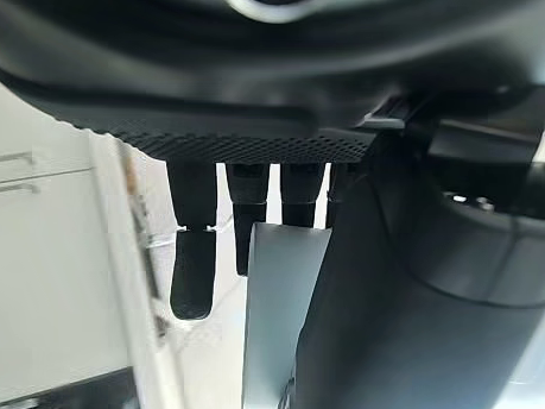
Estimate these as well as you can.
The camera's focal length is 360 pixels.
<question>Guess how far the point at (133,358) is from the lens. Give it in centimetres. Reply in plain English.</question>
<answer>The camera is 65.6 centimeters from the point at (133,358).</answer>
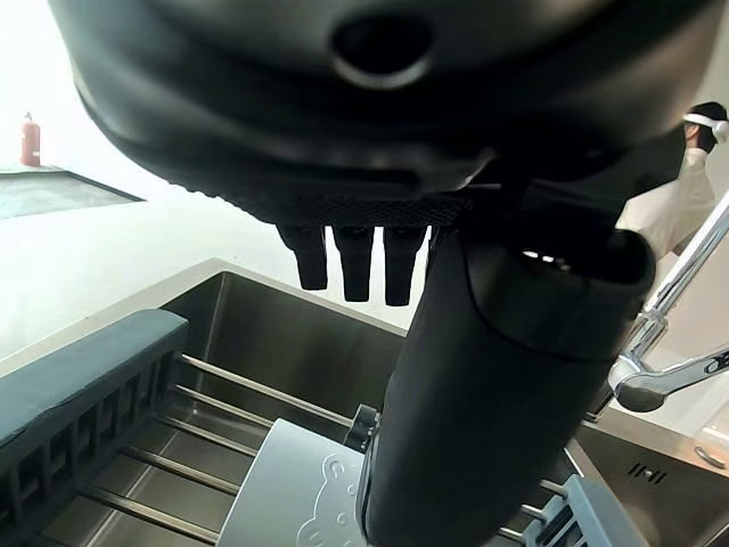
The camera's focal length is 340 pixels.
<question>Guess how far the point at (385,435) is from the lens. Give it in centimetres. Reply in plain English.</question>
<answer>The camera is 9.1 centimeters from the point at (385,435).</answer>
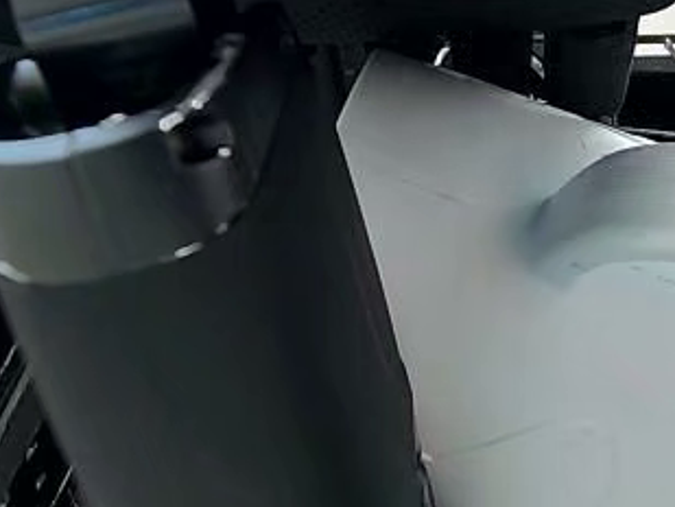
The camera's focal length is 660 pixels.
<question>Guess how far the point at (178,243) is from the lens. Give it in centimetres. Reply in plain English.</question>
<answer>The camera is 5.8 centimeters from the point at (178,243).</answer>
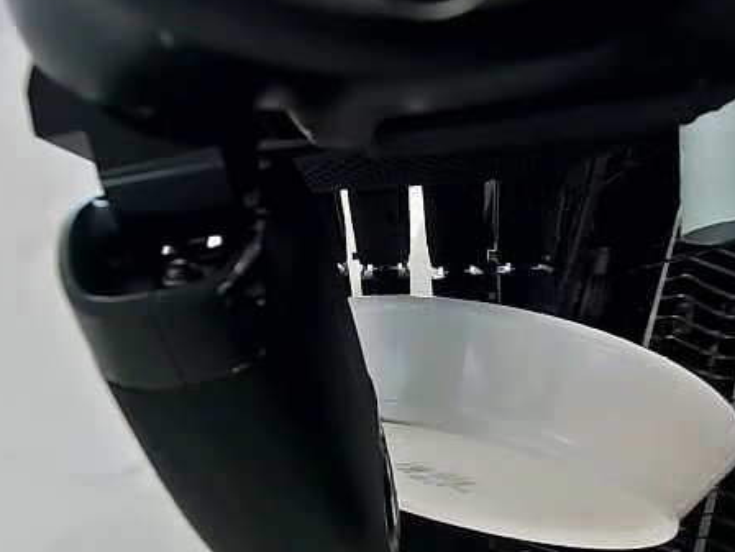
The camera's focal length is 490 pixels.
<question>Guess how far the point at (209,500) is from the lens. Give it in centimetres. Reply in plain English.</question>
<answer>The camera is 6.8 centimeters from the point at (209,500).</answer>
